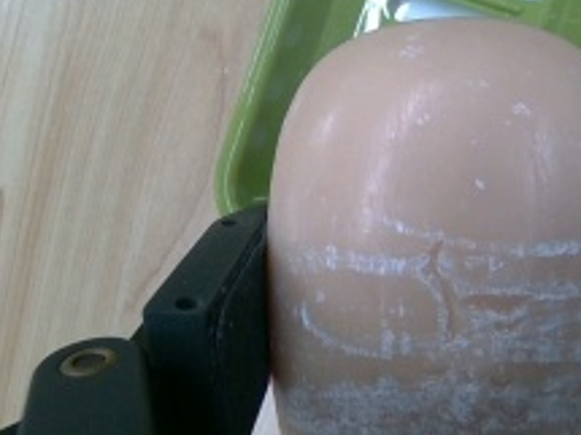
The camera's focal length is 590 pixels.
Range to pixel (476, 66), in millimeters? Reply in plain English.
About 68 millimetres.
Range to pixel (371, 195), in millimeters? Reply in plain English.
About 67 millimetres.
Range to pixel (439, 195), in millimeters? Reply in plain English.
About 65 millimetres.
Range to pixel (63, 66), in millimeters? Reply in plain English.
About 216 millimetres.
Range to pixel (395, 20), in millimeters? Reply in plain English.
About 174 millimetres.
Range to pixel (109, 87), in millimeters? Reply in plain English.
About 211 millimetres.
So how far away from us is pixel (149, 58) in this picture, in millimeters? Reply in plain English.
Pixel (149, 58) sits about 207 millimetres away.
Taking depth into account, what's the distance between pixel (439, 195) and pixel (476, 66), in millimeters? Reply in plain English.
About 17 millimetres, straight-line.
